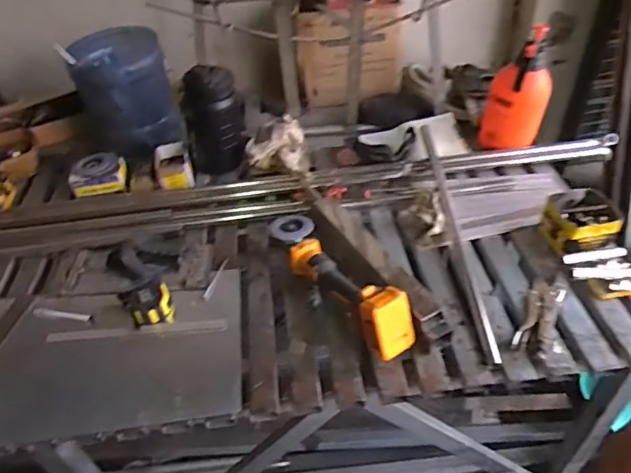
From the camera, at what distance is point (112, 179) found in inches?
49.75

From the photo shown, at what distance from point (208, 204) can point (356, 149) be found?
0.413m

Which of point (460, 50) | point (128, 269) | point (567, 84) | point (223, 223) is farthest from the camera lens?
point (567, 84)

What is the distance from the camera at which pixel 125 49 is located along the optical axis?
4.232 feet

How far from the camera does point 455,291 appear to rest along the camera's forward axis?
1.064m

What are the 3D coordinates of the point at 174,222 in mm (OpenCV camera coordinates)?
(-342, -33, 1204)

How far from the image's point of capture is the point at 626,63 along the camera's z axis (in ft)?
4.779

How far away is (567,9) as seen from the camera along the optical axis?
5.019 ft

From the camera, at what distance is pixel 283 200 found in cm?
127.1

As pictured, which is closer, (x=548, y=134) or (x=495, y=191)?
(x=495, y=191)

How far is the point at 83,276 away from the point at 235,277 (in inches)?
13.52

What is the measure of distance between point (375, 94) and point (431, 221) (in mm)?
608

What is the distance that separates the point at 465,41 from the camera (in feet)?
5.095

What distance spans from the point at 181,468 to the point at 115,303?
679mm

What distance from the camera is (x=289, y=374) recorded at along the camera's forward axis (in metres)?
0.932

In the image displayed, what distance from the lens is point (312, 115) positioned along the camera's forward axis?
5.316ft

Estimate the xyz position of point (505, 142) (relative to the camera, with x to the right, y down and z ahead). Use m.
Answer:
(0.517, -0.255, 1.352)

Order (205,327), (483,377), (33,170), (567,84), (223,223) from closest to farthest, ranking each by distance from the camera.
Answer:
1. (483,377)
2. (205,327)
3. (223,223)
4. (33,170)
5. (567,84)

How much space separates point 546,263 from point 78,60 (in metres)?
1.207

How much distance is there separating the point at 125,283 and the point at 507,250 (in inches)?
33.66

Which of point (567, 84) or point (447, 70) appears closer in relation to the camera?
point (447, 70)

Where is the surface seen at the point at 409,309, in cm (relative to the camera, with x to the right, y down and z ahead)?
(16.8, 13.1, 89.0)

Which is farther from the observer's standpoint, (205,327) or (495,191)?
(495,191)
